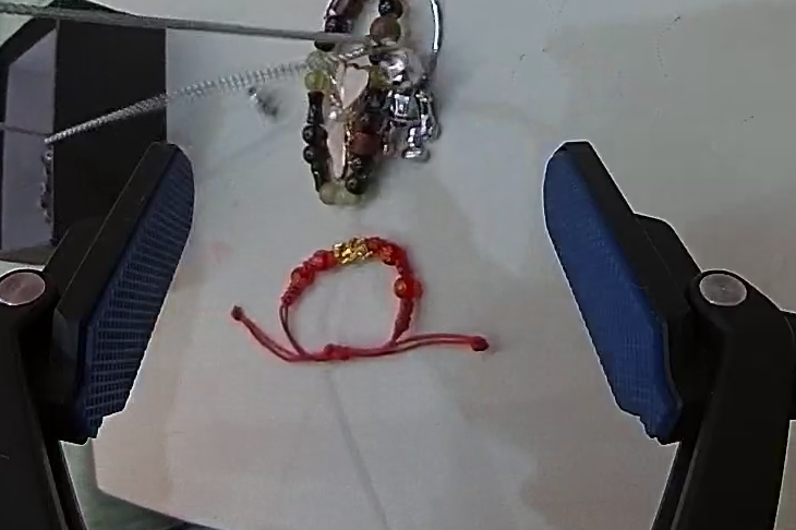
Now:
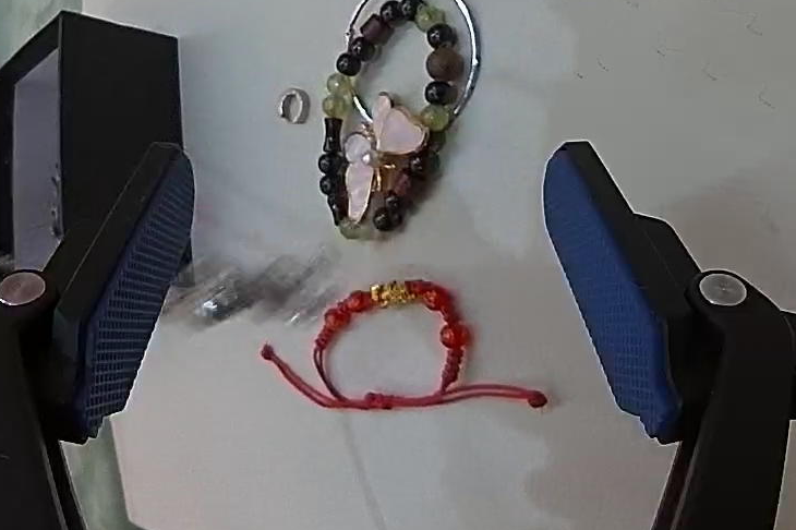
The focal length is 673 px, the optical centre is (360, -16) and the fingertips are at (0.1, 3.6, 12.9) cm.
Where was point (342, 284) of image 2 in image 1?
[309, 244]
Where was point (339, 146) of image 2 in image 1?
[321, 117]
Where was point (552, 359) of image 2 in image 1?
[497, 309]
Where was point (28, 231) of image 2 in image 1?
[17, 212]
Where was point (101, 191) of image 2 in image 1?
[93, 176]
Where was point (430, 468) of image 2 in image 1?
[381, 416]
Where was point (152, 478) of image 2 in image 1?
[120, 444]
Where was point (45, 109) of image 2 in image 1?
[38, 95]
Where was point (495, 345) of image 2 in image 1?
[444, 295]
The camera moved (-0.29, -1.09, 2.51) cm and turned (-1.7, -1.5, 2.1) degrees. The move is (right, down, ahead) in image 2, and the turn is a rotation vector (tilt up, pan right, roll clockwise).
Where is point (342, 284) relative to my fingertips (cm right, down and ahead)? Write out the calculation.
Match in image 1: (309, 244)
Lens distortion: too large to triangulate
Depth by eye ≈ 19.8 cm
Right of the camera ≈ -0.6 cm
Down from the camera ≈ 9.5 cm
From the fingertips = (right, down, depth) − fingertips = (-0.6, 9.5, 19.8) − (0.1, 3.6, 12.9) = (-0.7, 5.9, 6.9) cm
Would closing now pinch that exact spot? no
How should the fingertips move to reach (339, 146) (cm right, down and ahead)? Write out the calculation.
Match in image 1: (321, 117)
Lens distortion: small
Corrected for the turn = (321, 117) rotated by (1.7, 1.5, -2.1) degrees = (343, 97)
Parallax in y = 97 − 146 = -49 px
Pixels from centre = 97 − (-16) = 113 px
Depth = (focal length × move down − pixels from centre × move ahead) ÷ parallax = (673 × (-1.09) − 113 × 2.51) ÷ (-49) = (-733.57 − 283.63) ÷ (-49) = -1017.2 ÷ (-49) = 20.8 cm
Right of the camera = (x − centre x) × depth ÷ focal length = (339 − 360) × 20.8 ÷ 673 = -0.6 cm
Down from the camera = (y − centre y) × depth ÷ focal length = (146 − (-16)) × 20.8 ÷ 673 = 5.0 cm
From the fingertips = (right, down, depth) − fingertips = (-0.6, 5.0, 20.8) − (0.1, 3.6, 12.9) = (-0.7, 1.4, 7.9) cm
Would closing now pinch that exact spot? no
